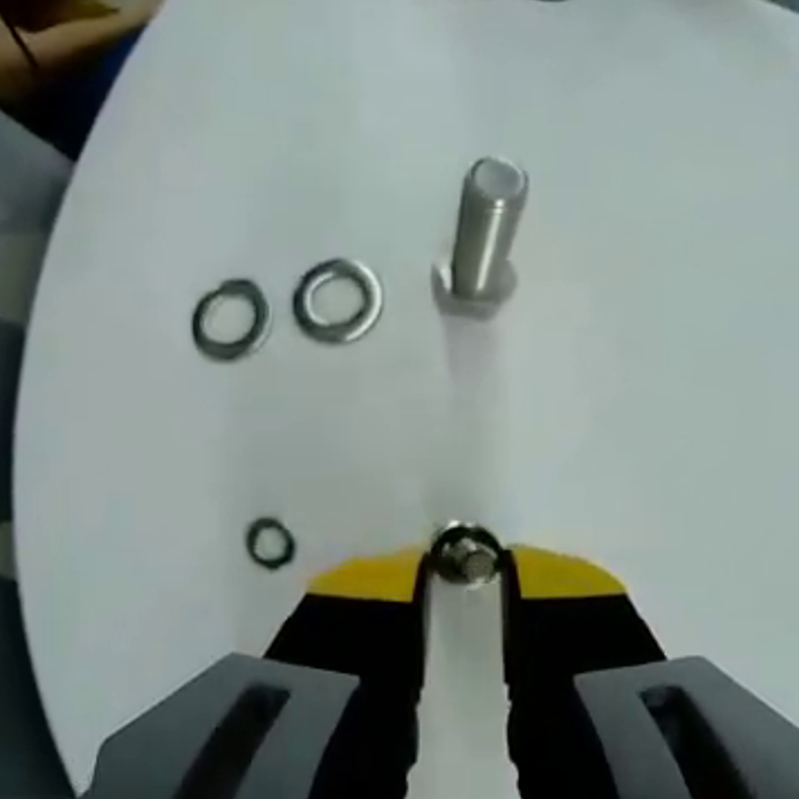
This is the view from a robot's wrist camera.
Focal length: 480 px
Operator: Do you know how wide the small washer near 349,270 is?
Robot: I'd say 3.6 cm.
